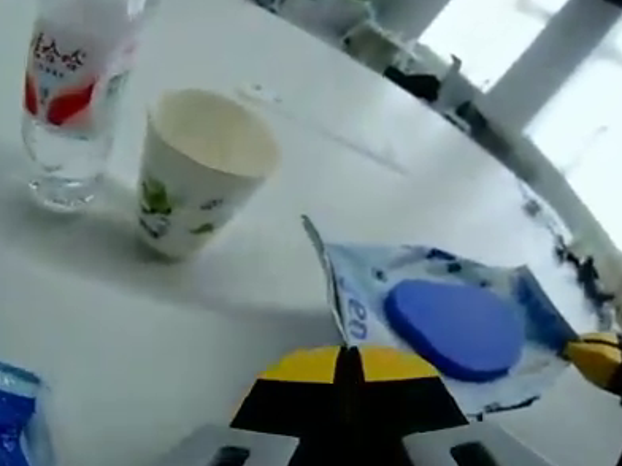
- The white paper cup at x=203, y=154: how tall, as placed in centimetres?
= 7.9
